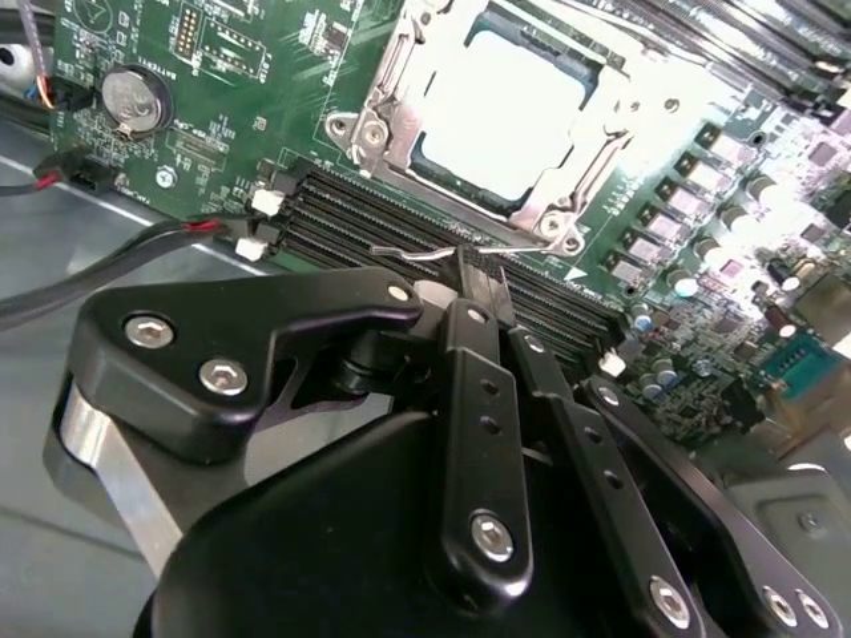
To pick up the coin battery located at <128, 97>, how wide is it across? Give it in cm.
Just about 2.3 centimetres.
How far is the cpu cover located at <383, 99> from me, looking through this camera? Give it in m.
0.169 metres from the camera.
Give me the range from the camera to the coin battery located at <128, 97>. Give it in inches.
Roughly 6.9 inches.
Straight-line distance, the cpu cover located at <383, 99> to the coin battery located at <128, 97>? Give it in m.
Somewhere around 0.087 metres.
